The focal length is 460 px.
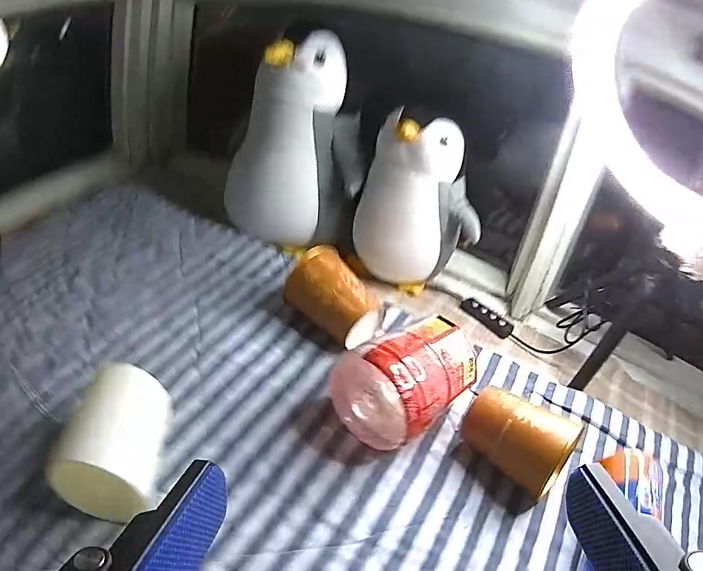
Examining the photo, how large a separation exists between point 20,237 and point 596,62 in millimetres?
741

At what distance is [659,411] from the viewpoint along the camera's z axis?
432mm

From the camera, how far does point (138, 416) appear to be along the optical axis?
277mm

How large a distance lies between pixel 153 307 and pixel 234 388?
0.151m

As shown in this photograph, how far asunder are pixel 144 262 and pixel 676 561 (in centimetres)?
57.0

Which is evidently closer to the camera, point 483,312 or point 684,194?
point 684,194

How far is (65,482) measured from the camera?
24.1cm

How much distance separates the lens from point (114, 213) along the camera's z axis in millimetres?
615

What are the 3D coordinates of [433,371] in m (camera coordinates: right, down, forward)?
(0.062, 0.065, 0.338)

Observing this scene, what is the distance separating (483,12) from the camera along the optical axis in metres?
0.419

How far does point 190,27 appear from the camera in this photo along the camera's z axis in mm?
703

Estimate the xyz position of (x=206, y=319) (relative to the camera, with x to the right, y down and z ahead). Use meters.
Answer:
(-0.151, 0.033, 0.455)

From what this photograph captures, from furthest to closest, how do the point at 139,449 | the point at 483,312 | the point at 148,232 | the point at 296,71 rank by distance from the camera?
1. the point at 148,232
2. the point at 483,312
3. the point at 296,71
4. the point at 139,449

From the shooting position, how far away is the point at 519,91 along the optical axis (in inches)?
19.35

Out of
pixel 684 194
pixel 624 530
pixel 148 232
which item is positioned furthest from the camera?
pixel 148 232

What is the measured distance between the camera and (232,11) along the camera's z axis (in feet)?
2.136

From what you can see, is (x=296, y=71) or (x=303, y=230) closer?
(x=296, y=71)

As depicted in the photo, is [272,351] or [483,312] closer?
[272,351]

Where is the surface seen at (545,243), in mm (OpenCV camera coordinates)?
(232, -55, 513)

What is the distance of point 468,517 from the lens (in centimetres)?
30.5

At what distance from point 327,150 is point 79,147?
543 millimetres

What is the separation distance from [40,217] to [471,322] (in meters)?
0.665

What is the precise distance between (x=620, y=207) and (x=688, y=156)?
11.1 centimetres
